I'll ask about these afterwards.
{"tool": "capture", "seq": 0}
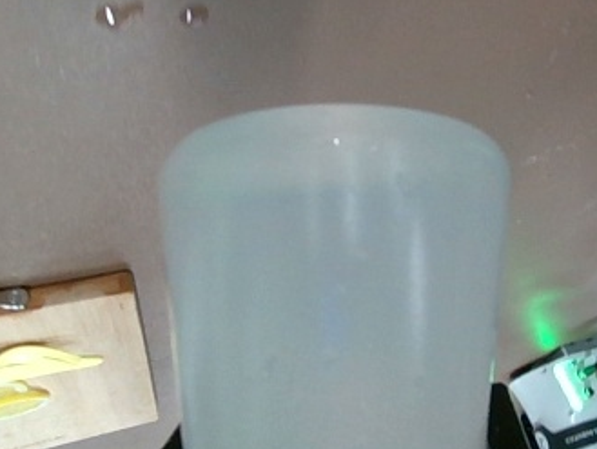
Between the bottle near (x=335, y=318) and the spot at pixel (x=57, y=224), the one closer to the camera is the bottle near (x=335, y=318).
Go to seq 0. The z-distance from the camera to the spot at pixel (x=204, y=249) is 4.9 inches.
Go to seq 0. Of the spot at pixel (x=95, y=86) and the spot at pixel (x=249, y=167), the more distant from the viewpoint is the spot at pixel (x=95, y=86).
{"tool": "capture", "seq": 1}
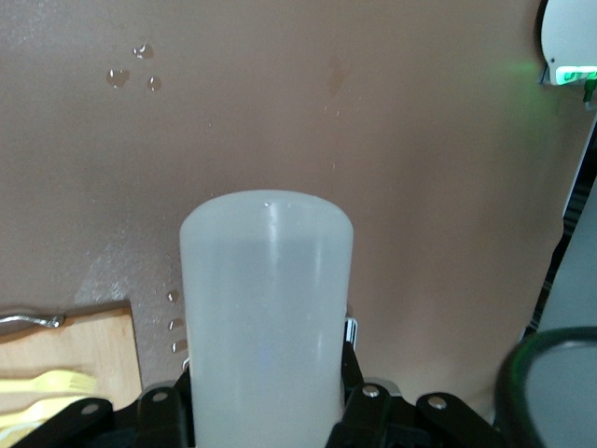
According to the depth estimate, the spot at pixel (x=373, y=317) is 23.3 inches from the camera.
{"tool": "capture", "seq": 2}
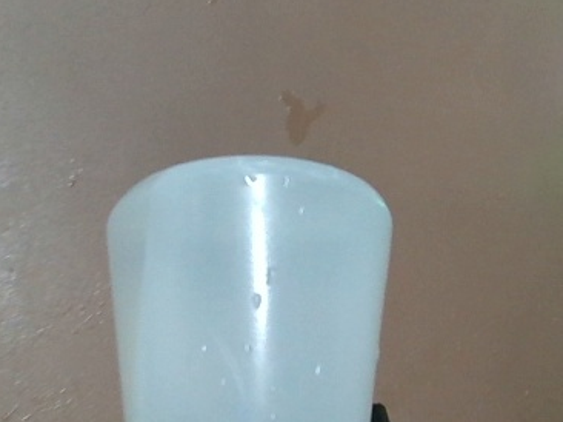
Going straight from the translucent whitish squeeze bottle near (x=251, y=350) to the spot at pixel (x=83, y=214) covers 10.0 inches.
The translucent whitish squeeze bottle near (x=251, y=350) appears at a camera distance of 4.5 inches.
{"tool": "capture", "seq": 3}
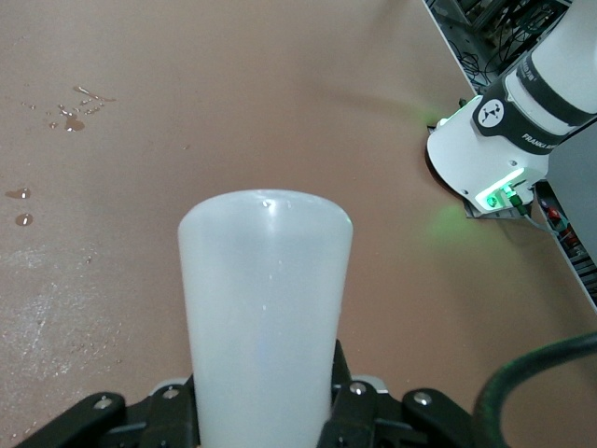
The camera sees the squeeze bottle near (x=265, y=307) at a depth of 4.5 inches.
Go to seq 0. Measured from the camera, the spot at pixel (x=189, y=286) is 5.1 inches away.
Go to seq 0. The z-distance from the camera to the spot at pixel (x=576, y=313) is 38.4 inches.
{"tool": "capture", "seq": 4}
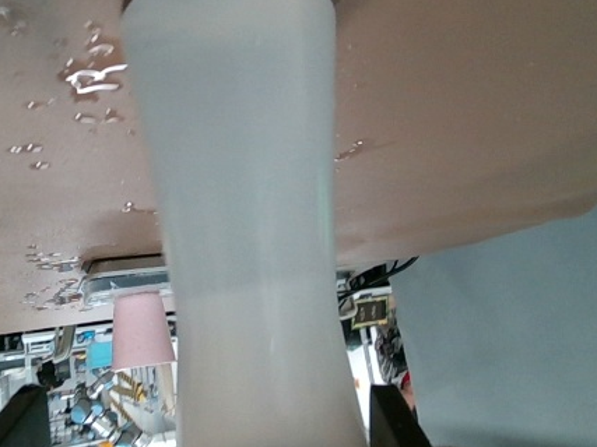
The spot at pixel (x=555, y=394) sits 65.1 inches from the camera.
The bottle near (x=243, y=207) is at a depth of 5.7 inches.
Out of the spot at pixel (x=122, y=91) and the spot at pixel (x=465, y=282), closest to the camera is the spot at pixel (x=122, y=91).
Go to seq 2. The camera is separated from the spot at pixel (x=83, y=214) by 13.6 inches.
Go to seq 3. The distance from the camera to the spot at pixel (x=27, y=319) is 10.8 inches.
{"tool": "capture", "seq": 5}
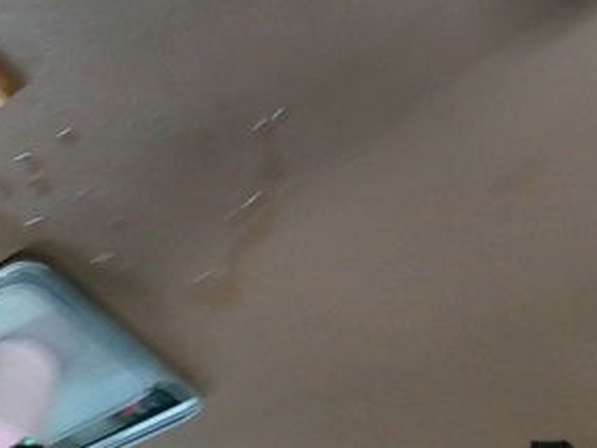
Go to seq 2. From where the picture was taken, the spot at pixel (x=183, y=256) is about 4.7 inches away.
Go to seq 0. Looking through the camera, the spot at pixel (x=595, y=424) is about 45.1 inches away.
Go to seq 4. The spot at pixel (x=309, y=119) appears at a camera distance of 6.1 inches.
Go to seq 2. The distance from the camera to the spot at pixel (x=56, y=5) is 14.8 inches.
